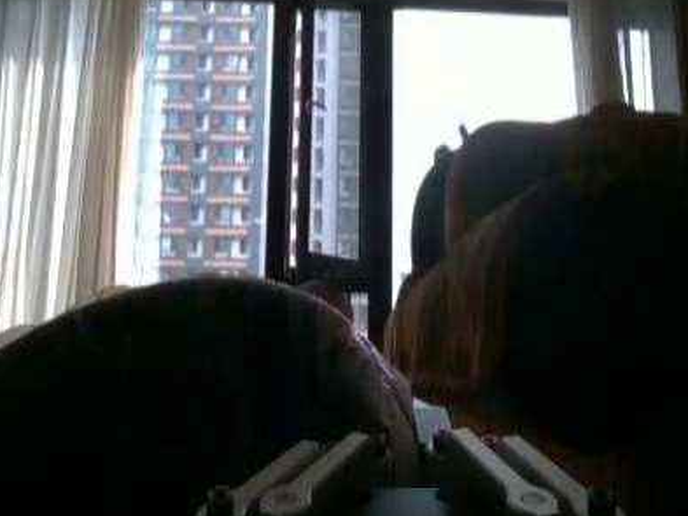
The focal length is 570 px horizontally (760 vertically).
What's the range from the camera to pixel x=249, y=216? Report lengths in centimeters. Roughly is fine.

About 327 centimeters.

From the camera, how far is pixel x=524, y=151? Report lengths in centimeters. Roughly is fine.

120 centimeters from the camera.

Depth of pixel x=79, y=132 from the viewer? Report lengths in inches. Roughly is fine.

The depth is 121 inches.

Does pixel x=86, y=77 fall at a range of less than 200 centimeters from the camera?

no

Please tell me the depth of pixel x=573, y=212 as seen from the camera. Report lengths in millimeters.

Maybe 555 millimeters.

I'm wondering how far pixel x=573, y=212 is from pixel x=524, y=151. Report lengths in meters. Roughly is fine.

0.67 meters or so.

